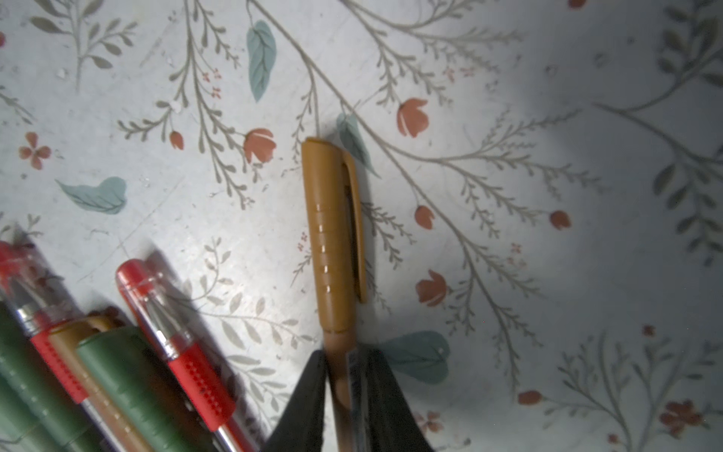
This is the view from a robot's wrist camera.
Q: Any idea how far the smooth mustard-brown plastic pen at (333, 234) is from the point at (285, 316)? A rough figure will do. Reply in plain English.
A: 39 millimetres or so.
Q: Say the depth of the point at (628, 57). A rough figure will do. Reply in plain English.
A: I'd say 77 millimetres.
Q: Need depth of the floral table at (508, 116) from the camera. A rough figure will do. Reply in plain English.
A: 81 millimetres, roughly.
